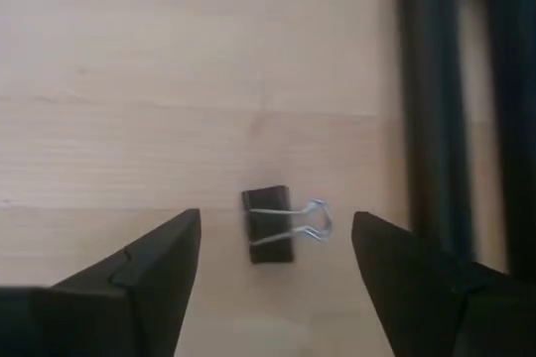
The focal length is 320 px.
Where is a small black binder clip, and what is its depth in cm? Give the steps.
Pixel: (270, 213)
Opposite edges: (246, 229), (332, 217)
Size in the image = √((332 − 246)² + (229 − 217)²) = 87 px
True size ≈ 4.0 cm
Depth = focal length × true size ÷ size in the image = 320 × 4.0 ÷ 87 = 14.7 cm
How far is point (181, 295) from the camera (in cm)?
8.4
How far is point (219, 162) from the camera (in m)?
0.14
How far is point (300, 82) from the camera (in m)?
0.15
